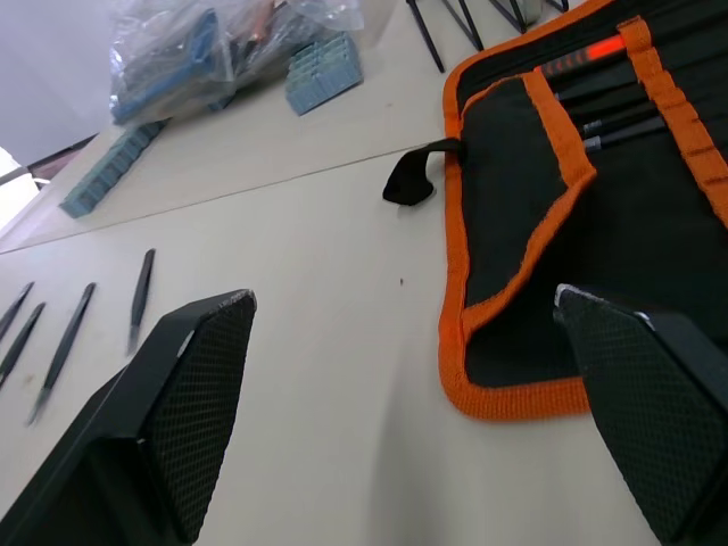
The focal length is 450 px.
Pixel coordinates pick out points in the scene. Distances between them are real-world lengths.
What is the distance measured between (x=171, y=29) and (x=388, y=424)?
442mm

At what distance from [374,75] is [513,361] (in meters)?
0.269

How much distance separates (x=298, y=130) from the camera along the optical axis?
0.334 meters

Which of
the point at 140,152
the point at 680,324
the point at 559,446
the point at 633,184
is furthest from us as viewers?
the point at 140,152

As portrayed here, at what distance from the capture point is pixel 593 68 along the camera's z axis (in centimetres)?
19.8

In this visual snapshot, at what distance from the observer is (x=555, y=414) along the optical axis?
12.0cm

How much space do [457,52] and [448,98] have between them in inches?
2.71

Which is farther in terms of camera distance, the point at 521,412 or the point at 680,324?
the point at 521,412

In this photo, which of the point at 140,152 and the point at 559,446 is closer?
the point at 559,446

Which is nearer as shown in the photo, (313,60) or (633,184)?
(633,184)

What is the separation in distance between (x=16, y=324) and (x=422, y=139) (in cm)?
33.6

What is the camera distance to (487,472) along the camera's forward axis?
118 millimetres

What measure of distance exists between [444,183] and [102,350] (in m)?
0.212

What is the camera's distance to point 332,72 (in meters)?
0.336

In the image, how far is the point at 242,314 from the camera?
0.094 m

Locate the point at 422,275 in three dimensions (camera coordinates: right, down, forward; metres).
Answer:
(0.024, 0.003, 0.178)

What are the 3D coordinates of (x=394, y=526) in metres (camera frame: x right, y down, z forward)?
(0.008, 0.070, 0.120)

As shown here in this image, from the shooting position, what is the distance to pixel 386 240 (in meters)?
0.202

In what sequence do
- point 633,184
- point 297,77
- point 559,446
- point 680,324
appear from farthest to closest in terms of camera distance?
point 297,77, point 633,184, point 559,446, point 680,324

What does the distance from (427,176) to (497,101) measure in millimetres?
48

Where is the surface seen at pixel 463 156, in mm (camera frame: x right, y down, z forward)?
(46, -52, 204)

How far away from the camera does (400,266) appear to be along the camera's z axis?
0.186m

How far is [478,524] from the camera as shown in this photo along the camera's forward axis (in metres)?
0.111
